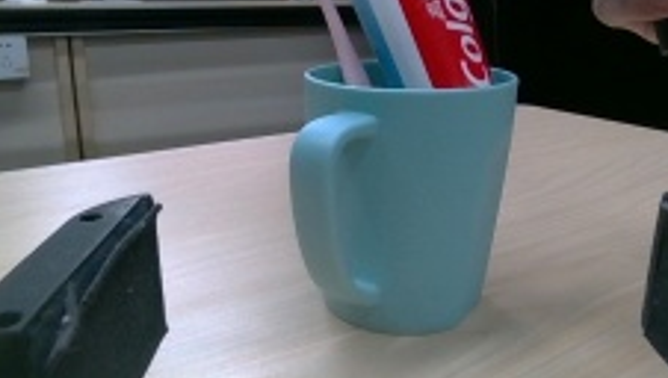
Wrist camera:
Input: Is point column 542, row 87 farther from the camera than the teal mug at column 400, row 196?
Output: Yes
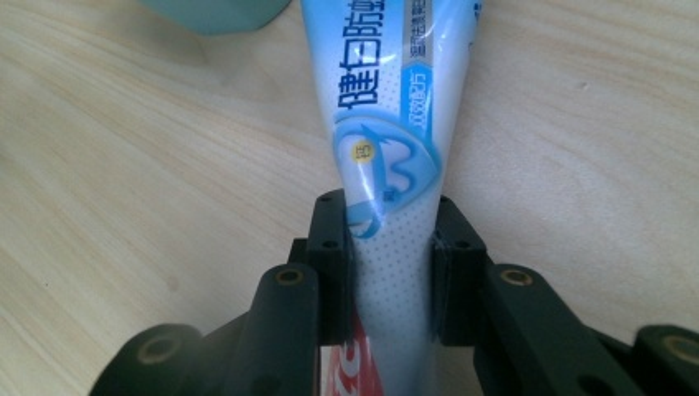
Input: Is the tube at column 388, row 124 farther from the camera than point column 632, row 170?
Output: No
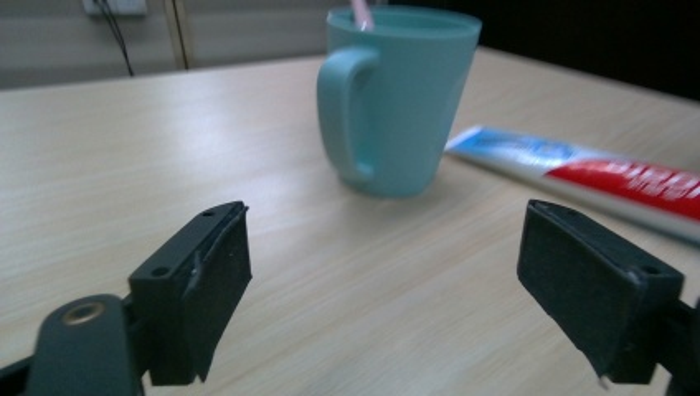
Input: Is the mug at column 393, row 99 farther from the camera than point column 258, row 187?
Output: No
